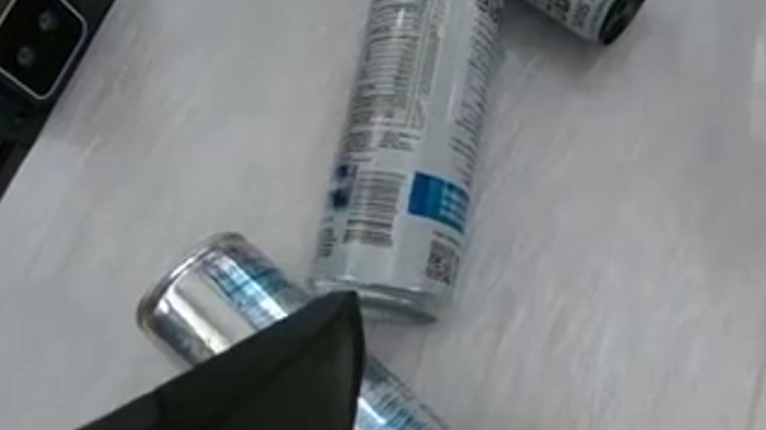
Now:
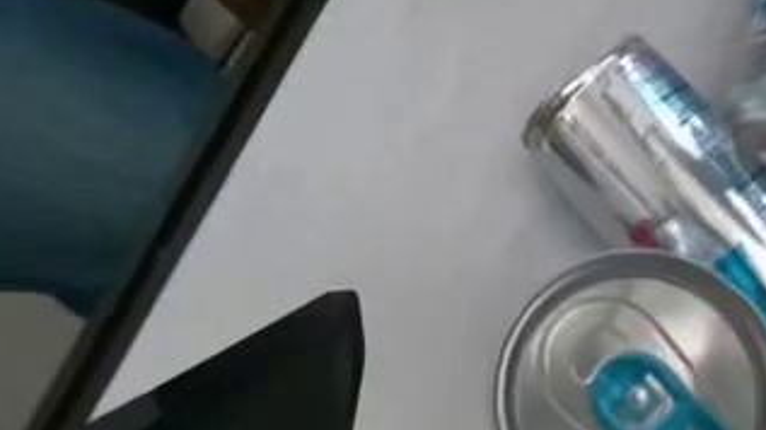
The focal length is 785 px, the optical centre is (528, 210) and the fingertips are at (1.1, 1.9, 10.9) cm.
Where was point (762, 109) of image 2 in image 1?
[325, 286]
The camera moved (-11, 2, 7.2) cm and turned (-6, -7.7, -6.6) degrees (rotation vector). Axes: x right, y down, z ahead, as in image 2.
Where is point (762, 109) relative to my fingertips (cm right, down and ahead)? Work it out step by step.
In image 1: (325, 286)
Lens distortion: small
With the camera's turn undone = (325, 286) rotated by (6, 7.7, 6.6) degrees = (432, 186)
Shift in x = 432 − 762 = -330 px
Pixels from centre = 432 − 528 = -96 px
Depth = (focal length × move right − pixels from centre × move ahead) / shift = (785 × (-11) − (-96) × 7.2) / (-330) = (-8635 − (-691.2)) / (-330) = -7943.8 / (-330) = 24.1 cm
Right of the camera = (x − centre x) × depth / focal length = (762 − 528) × 24.1 / 785 = 7.2 cm
Down from the camera = (y − centre y) × depth / focal length = (109 − 210) × 24.1 / 785 = -3.1 cm
Offset = (right, down, depth) − fingertips = (7.2, -3.1, 24.1) − (1.1, 1.9, 10.9) = (6.1, -5.0, 13.2) cm
Would closing now pinch that exact spot? no
